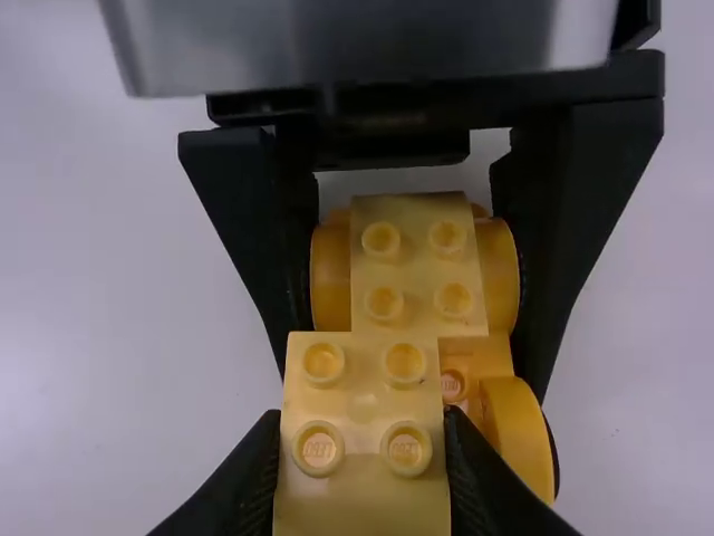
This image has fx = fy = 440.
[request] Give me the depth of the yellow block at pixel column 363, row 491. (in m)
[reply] 0.079
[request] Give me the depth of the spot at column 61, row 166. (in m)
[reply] 0.179
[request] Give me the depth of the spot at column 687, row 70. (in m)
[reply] 0.187
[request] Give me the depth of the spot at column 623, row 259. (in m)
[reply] 0.151
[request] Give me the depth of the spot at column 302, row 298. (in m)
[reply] 0.109
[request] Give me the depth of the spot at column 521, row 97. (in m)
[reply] 0.086
